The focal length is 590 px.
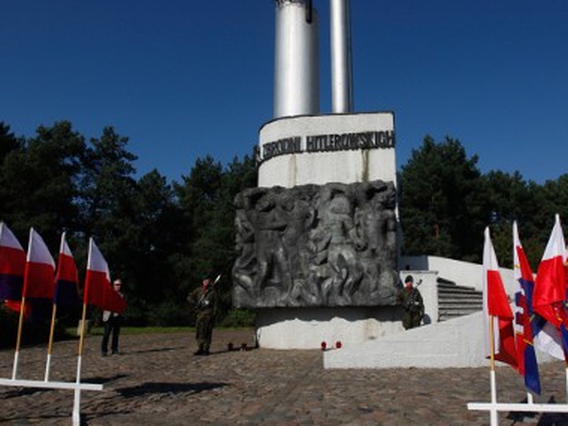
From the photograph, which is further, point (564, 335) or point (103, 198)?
point (103, 198)

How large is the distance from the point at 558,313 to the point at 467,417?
196cm

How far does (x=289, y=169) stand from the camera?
728 inches

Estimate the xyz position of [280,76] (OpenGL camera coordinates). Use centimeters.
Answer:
(-14, 530, -2269)

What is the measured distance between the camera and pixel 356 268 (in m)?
16.2

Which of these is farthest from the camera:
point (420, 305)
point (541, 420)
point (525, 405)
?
point (420, 305)

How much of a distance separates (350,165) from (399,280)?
12.8ft

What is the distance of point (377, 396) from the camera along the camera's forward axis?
28.1ft

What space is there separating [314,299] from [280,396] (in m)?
7.63

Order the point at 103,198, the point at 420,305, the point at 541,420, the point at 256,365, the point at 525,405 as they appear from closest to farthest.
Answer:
the point at 525,405, the point at 541,420, the point at 256,365, the point at 420,305, the point at 103,198

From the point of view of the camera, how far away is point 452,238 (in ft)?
166

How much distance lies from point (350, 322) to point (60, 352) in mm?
8042

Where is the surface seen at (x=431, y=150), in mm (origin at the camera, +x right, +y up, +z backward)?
(12916, 5518, -51261)

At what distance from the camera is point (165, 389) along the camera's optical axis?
30.9ft

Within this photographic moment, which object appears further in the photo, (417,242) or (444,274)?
(417,242)

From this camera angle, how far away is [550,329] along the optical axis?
5.89 meters

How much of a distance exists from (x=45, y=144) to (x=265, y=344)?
32.4 meters

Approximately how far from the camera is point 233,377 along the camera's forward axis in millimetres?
11003

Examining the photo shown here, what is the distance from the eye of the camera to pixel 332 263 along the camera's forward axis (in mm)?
16429

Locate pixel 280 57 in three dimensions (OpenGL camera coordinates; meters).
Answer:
(-0.14, 6.12, -22.89)

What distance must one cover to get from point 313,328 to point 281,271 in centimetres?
184

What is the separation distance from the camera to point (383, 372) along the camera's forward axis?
11.4 metres

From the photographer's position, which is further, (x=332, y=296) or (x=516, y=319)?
(x=332, y=296)
